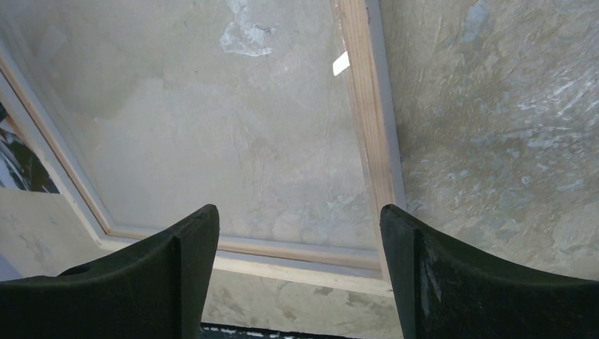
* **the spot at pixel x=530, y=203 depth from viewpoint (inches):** 6.1
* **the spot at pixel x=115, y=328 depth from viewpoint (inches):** 2.6
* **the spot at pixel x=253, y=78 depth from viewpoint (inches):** 7.4
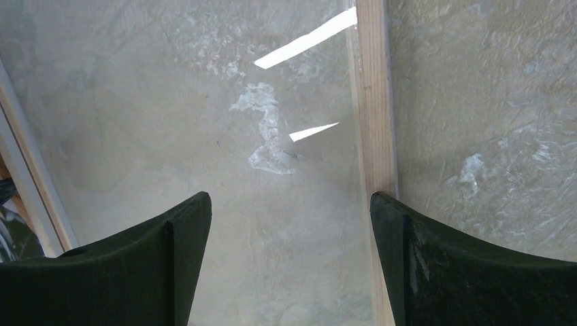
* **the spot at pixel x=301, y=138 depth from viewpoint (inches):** 7.0
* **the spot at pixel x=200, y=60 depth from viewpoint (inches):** 7.3
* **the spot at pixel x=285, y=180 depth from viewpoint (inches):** 7.6
